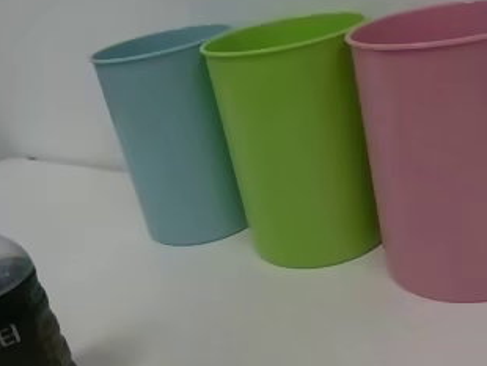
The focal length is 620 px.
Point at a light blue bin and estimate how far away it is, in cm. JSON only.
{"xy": [175, 132], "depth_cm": 65.9}
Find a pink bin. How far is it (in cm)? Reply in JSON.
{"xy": [462, 146], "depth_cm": 46.3}
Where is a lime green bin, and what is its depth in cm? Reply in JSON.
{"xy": [300, 139], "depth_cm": 56.2}
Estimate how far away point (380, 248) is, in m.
0.633
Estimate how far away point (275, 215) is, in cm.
61.1
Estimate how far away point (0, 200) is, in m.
0.992
